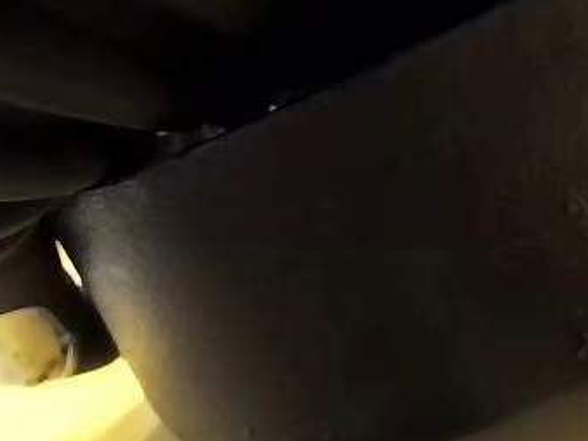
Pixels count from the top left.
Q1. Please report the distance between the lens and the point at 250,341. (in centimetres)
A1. ~5.8 cm.

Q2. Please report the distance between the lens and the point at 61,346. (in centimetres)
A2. ~8.7 cm.

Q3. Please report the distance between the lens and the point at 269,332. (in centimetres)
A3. ~5.7 cm.

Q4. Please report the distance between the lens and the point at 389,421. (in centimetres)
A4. ~5.9 cm.

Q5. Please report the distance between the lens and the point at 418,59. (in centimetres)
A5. ~5.3 cm.

